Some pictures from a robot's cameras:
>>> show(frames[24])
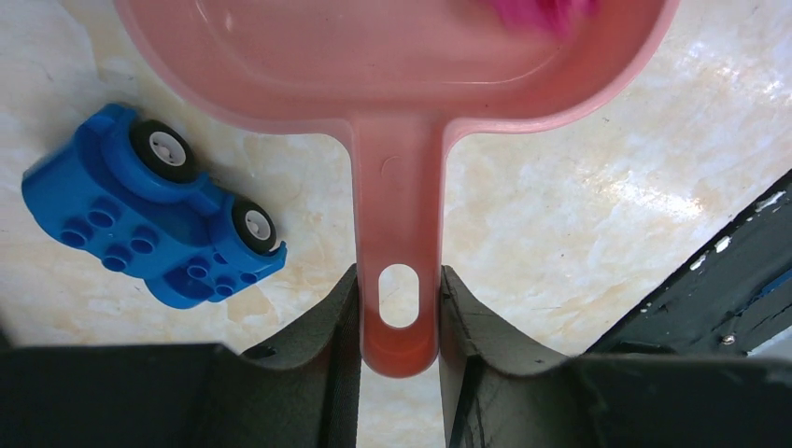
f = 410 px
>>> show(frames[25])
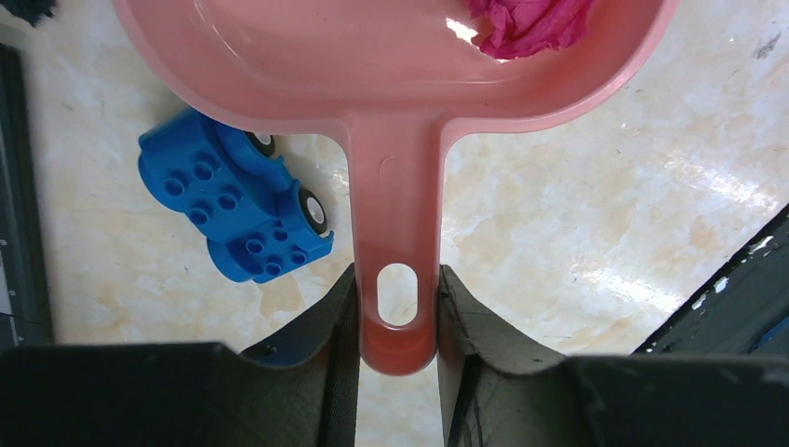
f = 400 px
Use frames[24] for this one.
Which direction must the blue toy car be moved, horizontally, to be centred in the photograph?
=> right
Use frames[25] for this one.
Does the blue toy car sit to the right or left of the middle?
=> left
